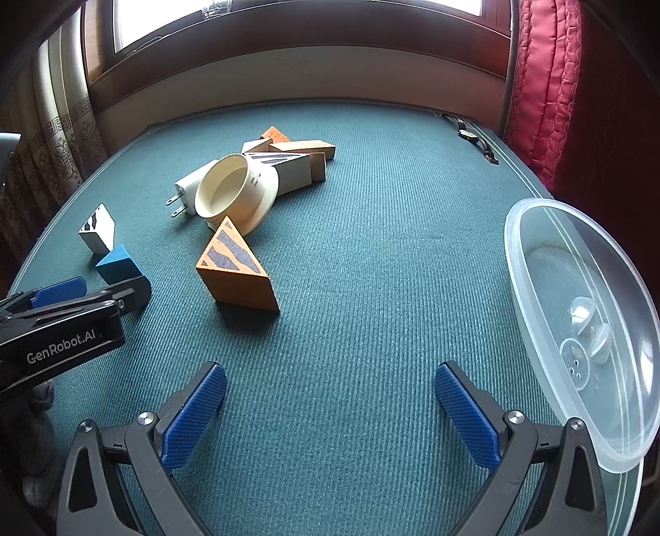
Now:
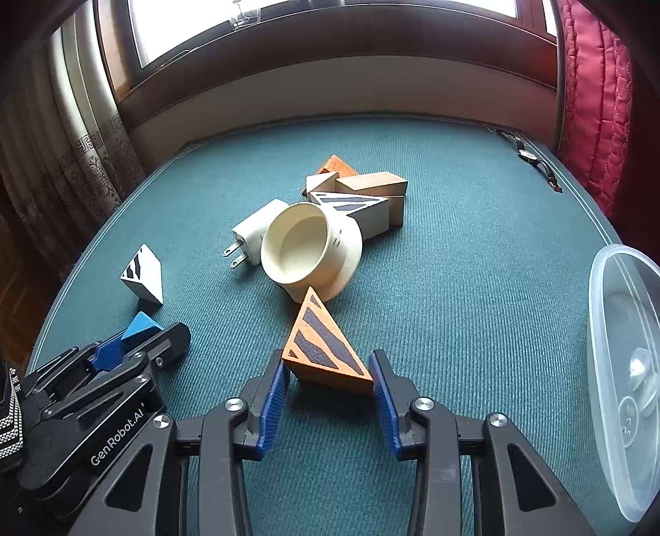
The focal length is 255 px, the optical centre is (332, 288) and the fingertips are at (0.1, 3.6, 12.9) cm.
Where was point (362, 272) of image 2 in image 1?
[281, 215]
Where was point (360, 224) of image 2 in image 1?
[280, 173]
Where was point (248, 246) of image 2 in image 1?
[187, 197]
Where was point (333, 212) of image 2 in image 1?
[256, 162]
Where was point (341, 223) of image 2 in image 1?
[262, 169]
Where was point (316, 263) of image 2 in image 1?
[234, 198]
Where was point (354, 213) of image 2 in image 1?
[277, 165]
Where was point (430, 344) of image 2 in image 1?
[336, 268]
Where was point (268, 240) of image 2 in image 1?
[202, 186]
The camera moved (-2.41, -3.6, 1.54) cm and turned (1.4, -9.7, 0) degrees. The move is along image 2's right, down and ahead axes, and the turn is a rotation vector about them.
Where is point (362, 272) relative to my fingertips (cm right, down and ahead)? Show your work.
In image 1: (281, 215)
Lens distortion: too large to triangulate
Estimated depth ≈ 15.4 cm
Right of the camera = (x - centre x) × depth / focal length = (362 - 332) × 15.4 / 255 = 1.8 cm
Down from the camera = (y - centre y) × depth / focal length = (272 - 288) × 15.4 / 255 = -1.0 cm
From the fingertips = (right, down, depth) - fingertips = (1.8, -1.0, 15.4) - (0.1, 3.6, 12.9) = (1.7, -4.6, 2.5) cm
Between the fingers? no
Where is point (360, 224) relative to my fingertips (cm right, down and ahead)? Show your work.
In image 1: (280, 173)
Lens distortion: too large to triangulate
Estimated depth ≈ 16.0 cm
Right of the camera ≈ 1.8 cm
Down from the camera ≈ -4.2 cm
From the fingertips = (right, down, depth) - fingertips = (1.8, -4.2, 16.0) - (0.1, 3.6, 12.9) = (1.7, -7.8, 3.1) cm
Between the fingers? no
